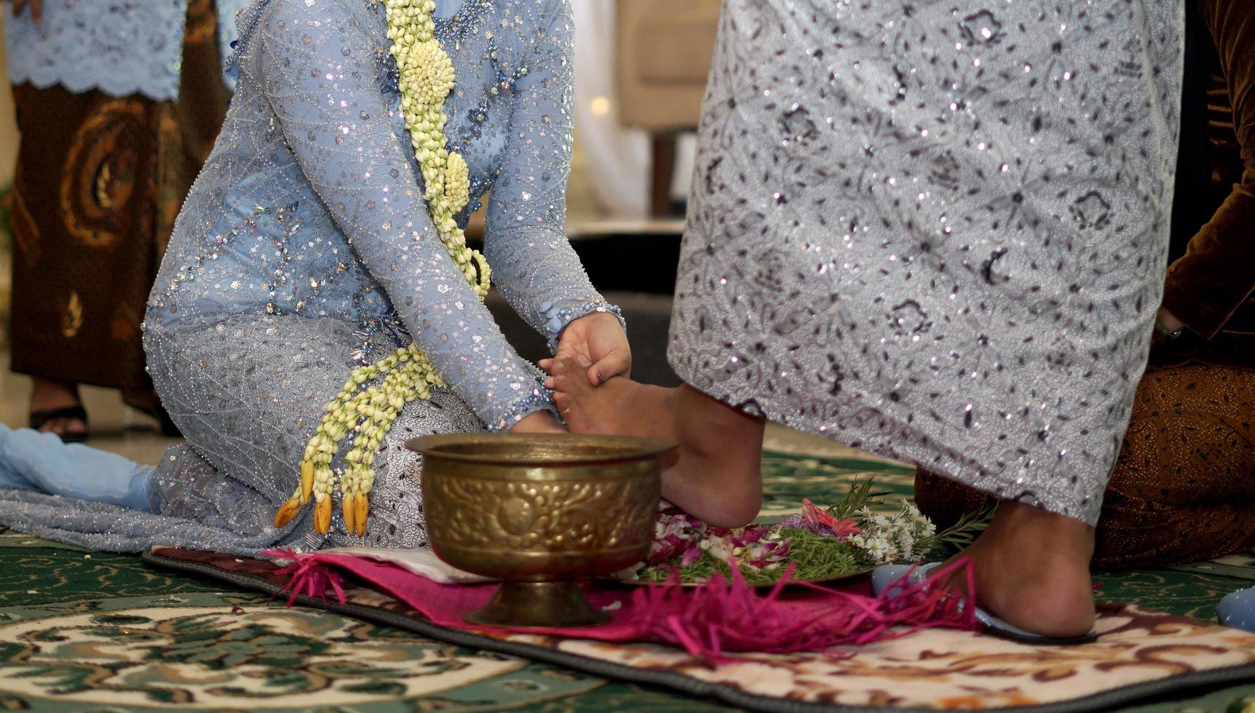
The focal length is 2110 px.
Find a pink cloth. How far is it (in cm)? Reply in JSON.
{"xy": [675, 607], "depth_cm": 192.3}
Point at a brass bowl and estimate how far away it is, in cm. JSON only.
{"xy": [539, 516], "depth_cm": 185.8}
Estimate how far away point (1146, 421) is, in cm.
245.3
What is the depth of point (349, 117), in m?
2.214
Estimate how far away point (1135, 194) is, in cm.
196.7
